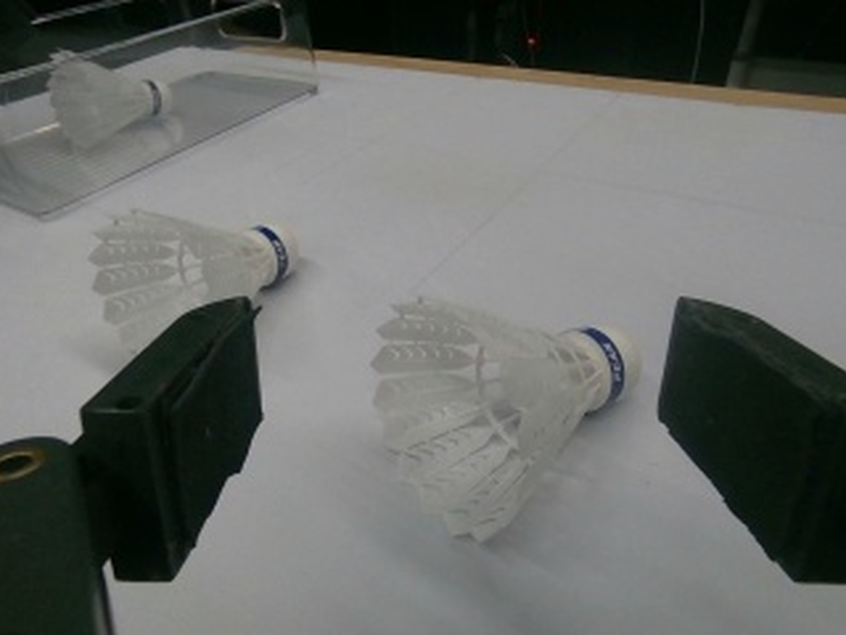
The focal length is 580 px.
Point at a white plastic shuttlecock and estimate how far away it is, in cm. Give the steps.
Position in the image: (175, 265)
Opposite edges: (102, 295), (262, 225)
Span in the image = √((262 - 102)² + (295 - 225)²) = 175 px
Physical span ≈ 6.9 cm
Distance = focal length × physical span / span in the image = 580 × 6.9 / 175 = 22.9 cm
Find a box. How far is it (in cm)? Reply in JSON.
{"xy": [226, 51], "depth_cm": 39.2}
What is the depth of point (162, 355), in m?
0.077
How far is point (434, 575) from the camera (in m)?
0.148
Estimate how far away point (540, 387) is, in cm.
13.2
